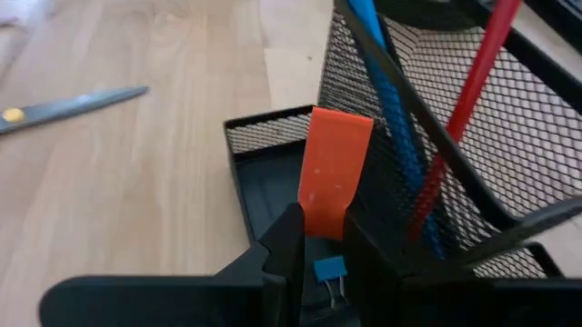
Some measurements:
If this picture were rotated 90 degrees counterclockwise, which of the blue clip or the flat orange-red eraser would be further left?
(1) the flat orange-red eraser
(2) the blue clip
(1) the flat orange-red eraser
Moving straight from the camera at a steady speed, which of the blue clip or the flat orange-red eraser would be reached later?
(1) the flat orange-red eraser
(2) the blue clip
(2) the blue clip
